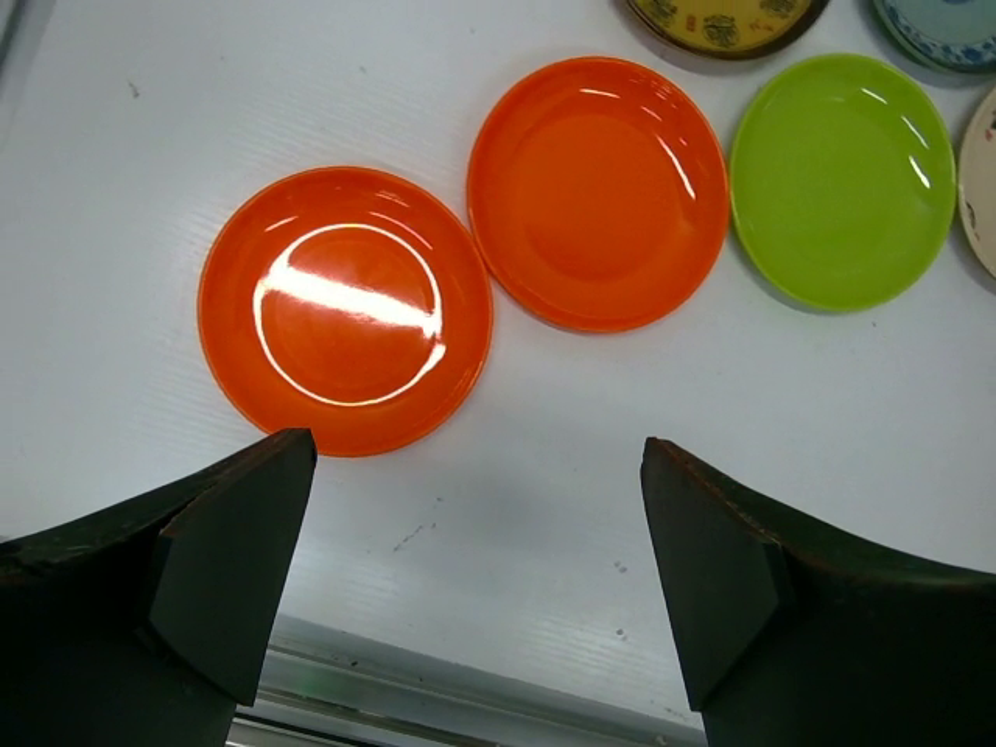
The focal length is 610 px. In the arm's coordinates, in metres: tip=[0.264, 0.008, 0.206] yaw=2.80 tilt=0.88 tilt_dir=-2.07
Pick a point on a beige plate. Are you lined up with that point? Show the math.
Beige plate: at (976, 164)
Where the gripper would land, going straight down: (427, 405)
Offset right in the image ≈ 0.349 m
Offset up in the image ≈ 0.153 m
Image right, in the arm's axes = (cos(yaw), sin(yaw)) = (cos(2.80), sin(2.80)) = (-0.942, 0.335)
Image up, in the arm's axes = (-sin(yaw), cos(yaw)) = (-0.335, -0.942)
Move = offset right × image right + offset up × image up = 0.349 × (-0.942, 0.335) + 0.153 × (-0.335, -0.942) = (-0.380, -0.027) m
New position = tip + move = (0.264, 0.008) + (-0.380, -0.027) = (-0.116, -0.019) m
Distance to move = √((-0.380)² + (-0.027)²) = 0.381 m
Lined up (within 0.02 m)? 0.381 ≥ 0.02, so no
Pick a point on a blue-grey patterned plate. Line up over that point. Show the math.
Blue-grey patterned plate: at (950, 35)
Where the gripper would land, going straight down: (427, 405)
Offset right in the image ≈ 0.325 m
Offset up in the image ≈ 0.231 m
Image right, in the arm's axes = (cos(yaw), sin(yaw)) = (cos(2.80), sin(2.80)) = (-0.942, 0.335)
Image up, in the arm's axes = (-sin(yaw), cos(yaw)) = (-0.335, -0.942)
Move = offset right × image right + offset up × image up = 0.325 × (-0.942, 0.335) + 0.231 × (-0.335, -0.942) = (-0.384, -0.109) m
New position = tip + move = (0.264, 0.008) + (-0.384, -0.109) = (-0.120, -0.101) m
Distance to move = √((-0.384)² + (-0.109)²) = 0.399 m
Lined up to begin with (within 0.02 m)? 0.399 ≥ 0.02, so no
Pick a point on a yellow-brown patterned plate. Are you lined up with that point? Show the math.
Yellow-brown patterned plate: at (727, 30)
Where the gripper would land, going straight down: (427, 405)
Offset right in the image ≈ 0.174 m
Offset up in the image ≈ 0.220 m
Image right, in the arm's axes = (cos(yaw), sin(yaw)) = (cos(2.80), sin(2.80)) = (-0.942, 0.335)
Image up, in the arm's axes = (-sin(yaw), cos(yaw)) = (-0.335, -0.942)
Move = offset right × image right + offset up × image up = 0.174 × (-0.942, 0.335) + 0.220 × (-0.335, -0.942) = (-0.238, -0.149) m
New position = tip + move = (0.264, 0.008) + (-0.238, -0.149) = (0.026, -0.141) m
Distance to move = √((-0.238)² + (-0.149)²) = 0.281 m
Lined up (within 0.02 m)? 0.281 ≥ 0.02, so no
